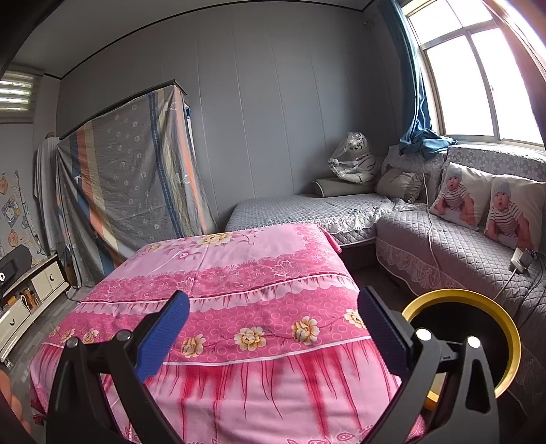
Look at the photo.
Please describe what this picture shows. The picture shows a room with grey walls in which a large surface draped in a pink floral cloth stands before dark gripper parts, with grey quilted seating, patterned cushions, a window with blue curtains and a black tub with a yellow rim around it.
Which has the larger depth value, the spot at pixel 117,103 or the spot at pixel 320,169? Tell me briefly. The spot at pixel 320,169 is the farther one.
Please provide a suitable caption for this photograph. A gripper's view of a pink floral cloth in a grey-walled living space.
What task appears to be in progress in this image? No specific task is evident, as the gripper is holding nothing and is simply facing a surface covered with a pink floral cloth.
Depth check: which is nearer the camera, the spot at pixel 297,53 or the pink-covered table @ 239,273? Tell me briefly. The pink-covered table @ 239,273 is in front.
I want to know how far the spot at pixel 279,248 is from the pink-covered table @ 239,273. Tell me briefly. Somewhere around 0.5 feet.
